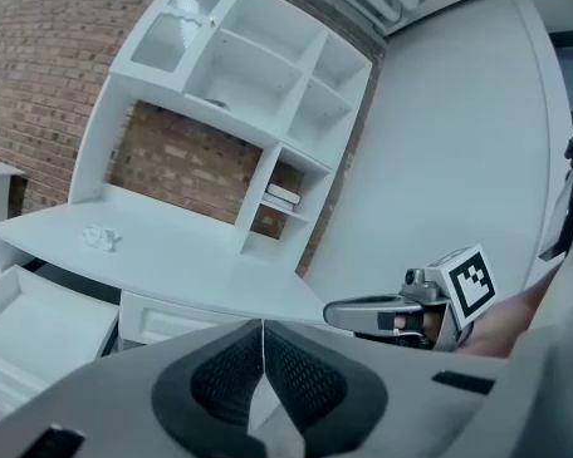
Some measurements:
Seen from the camera, the spot at pixel (x=357, y=129) lies at a depth of 1.218 meters.
The straight-line distance between the spot at pixel (x=209, y=351) and the spot at pixel (x=256, y=159) is 1.026 meters.
The straight-line distance between the spot at pixel (x=270, y=222) and the spot at pixel (x=378, y=266) is 0.636 meters.
Depth comparison of the spot at pixel (x=209, y=351) and the spot at pixel (x=279, y=208): the farther is the spot at pixel (x=279, y=208).
